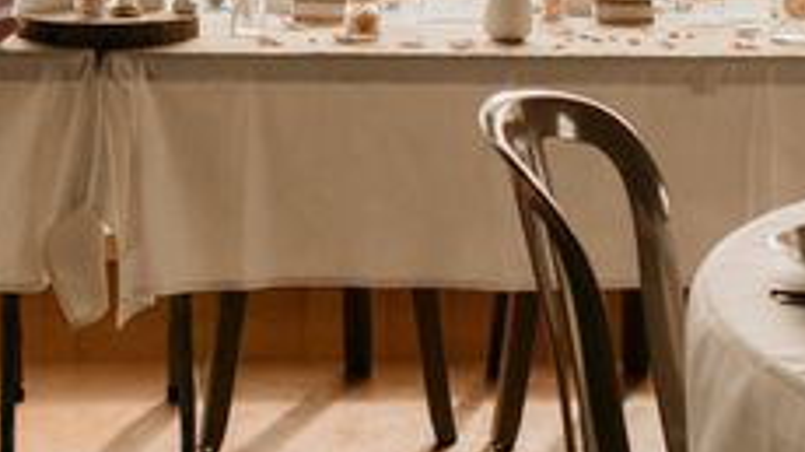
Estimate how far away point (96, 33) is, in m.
3.875
